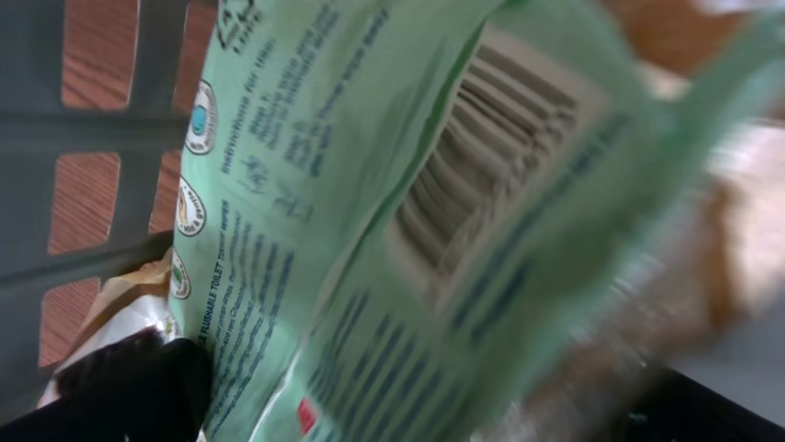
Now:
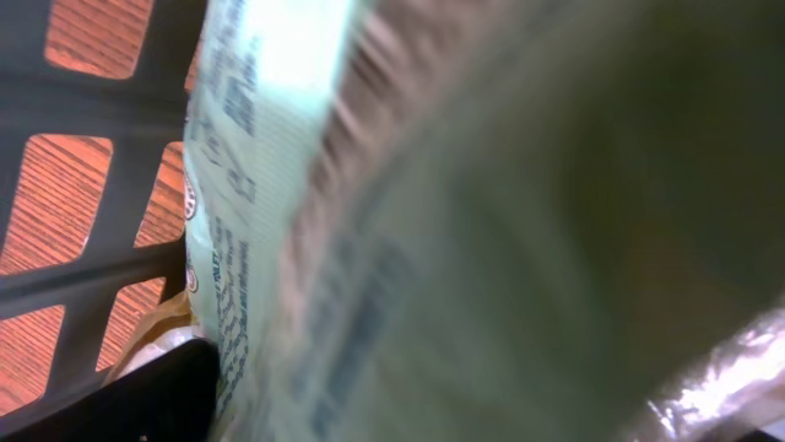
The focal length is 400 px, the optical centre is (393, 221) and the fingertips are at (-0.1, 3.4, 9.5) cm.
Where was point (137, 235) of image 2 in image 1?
[149, 224]
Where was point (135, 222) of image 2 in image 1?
[144, 216]
